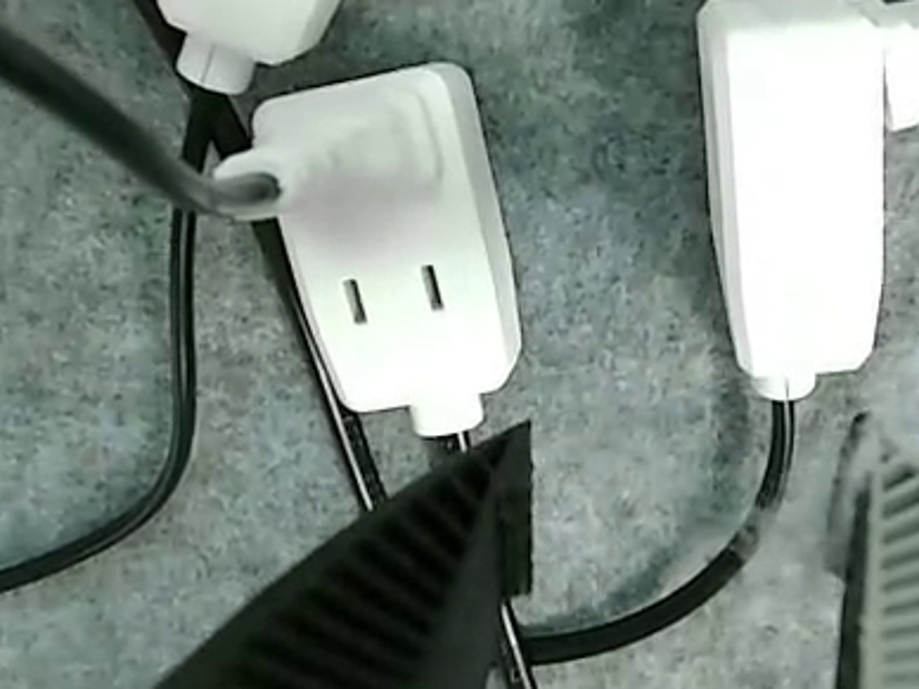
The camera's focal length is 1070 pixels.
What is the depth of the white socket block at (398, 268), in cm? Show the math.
Real span: about 5.7 cm
Opposite edges: (356, 81), (437, 436)
Apparent span = sqrt((437 - 356)^2 + (436 - 81)^2) = 364 px
Distance from the camera = focal length * real span / apparent span = 1070 * 5.7 / 364 = 16.8 cm
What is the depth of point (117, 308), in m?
0.18
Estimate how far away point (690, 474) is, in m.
0.18
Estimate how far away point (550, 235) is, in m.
0.17
